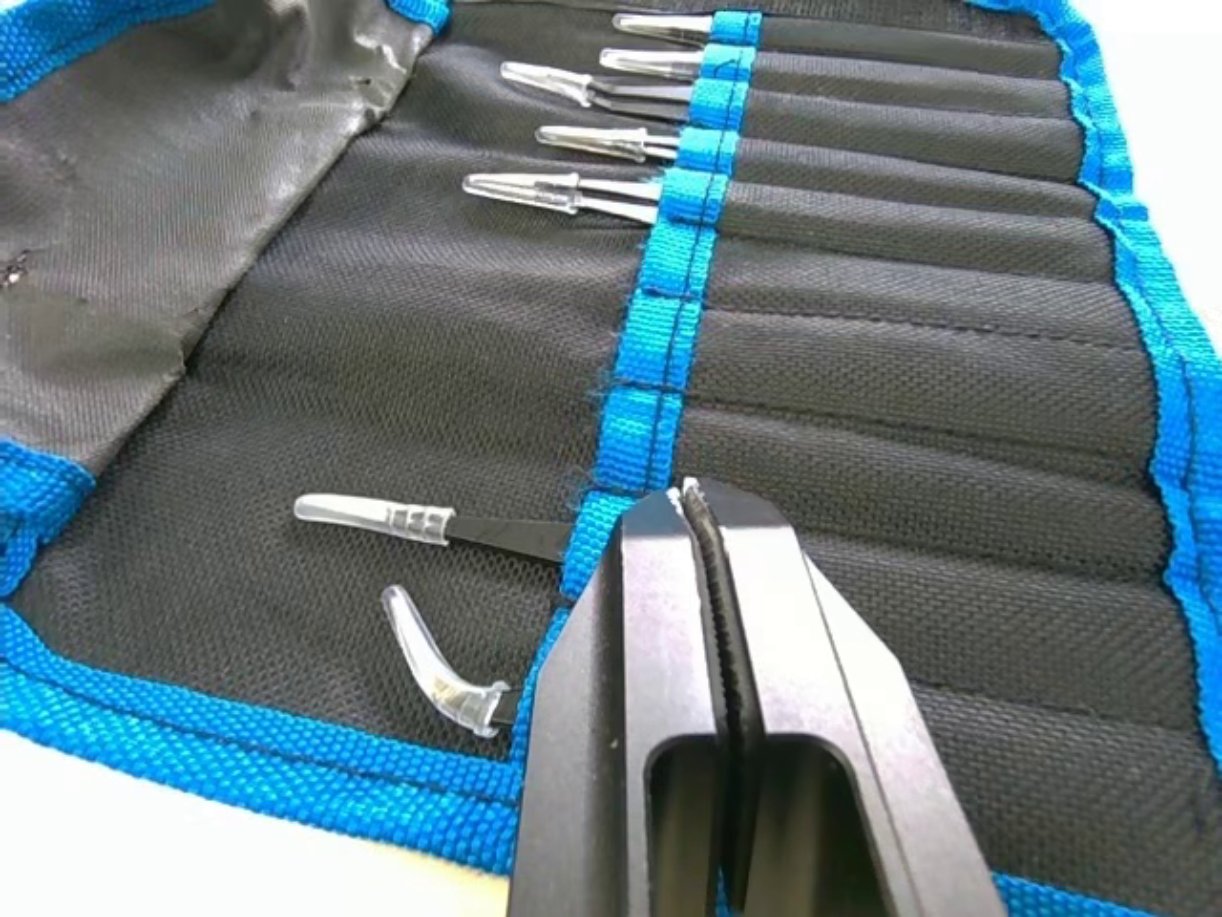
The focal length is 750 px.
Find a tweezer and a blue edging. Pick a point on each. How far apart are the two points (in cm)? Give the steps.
Tweezer: at (569, 191), depth ~ 16.4 cm
Blue edging: at (1186, 467), depth ~ 11.9 cm
Offset across the image ~ 11.8 cm
Depth offset = 16.4 - 11.9 = 4.5 cm
Straight-line distance = sqrt(offset across the image**2 + depth offset**2) = sqrt(11.8**2 + 4.5**2) = 12.6 cm
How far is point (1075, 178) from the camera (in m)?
0.171
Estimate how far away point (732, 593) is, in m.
0.070
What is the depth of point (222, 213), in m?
0.158
